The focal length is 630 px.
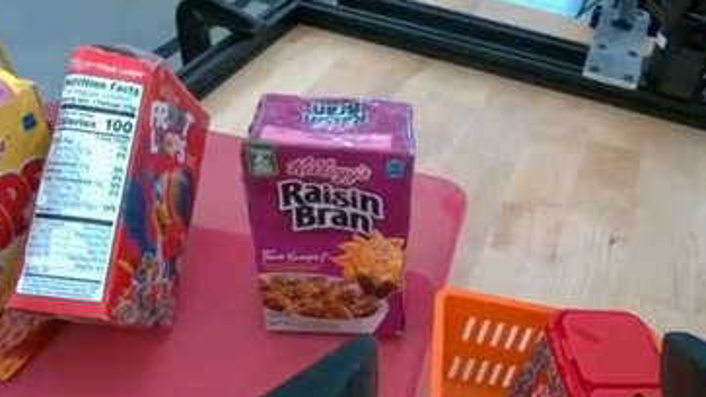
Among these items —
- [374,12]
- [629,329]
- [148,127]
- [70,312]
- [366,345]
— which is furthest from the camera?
[374,12]

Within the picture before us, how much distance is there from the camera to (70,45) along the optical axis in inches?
92.25

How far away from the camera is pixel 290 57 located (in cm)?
58.6

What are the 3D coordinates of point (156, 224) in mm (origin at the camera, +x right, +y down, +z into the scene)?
(-91, 13, 316)

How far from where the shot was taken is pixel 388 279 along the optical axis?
0.315m

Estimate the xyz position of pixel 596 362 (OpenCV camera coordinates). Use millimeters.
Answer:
(94, 63, 229)

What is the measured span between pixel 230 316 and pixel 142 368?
0.165ft

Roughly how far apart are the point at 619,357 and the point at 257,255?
0.173 meters

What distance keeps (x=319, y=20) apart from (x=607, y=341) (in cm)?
47.3

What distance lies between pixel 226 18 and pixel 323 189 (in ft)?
1.121

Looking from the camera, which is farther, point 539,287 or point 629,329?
point 539,287

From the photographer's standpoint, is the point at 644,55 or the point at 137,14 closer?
the point at 644,55

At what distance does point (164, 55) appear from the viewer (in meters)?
2.314

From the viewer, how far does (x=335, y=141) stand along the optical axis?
27.2 centimetres

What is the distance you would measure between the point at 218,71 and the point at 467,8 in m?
0.285

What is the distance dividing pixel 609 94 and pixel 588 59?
0.044 m

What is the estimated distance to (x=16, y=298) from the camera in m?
0.284

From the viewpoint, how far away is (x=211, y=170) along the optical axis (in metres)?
0.392

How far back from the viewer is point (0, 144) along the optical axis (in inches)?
11.52

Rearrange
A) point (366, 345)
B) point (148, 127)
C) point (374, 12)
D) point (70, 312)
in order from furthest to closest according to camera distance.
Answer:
point (374, 12) → point (148, 127) → point (70, 312) → point (366, 345)

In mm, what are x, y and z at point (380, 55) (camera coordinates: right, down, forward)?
(28, -132, 598)

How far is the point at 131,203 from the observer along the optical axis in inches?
11.61

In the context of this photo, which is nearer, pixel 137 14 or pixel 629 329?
pixel 629 329
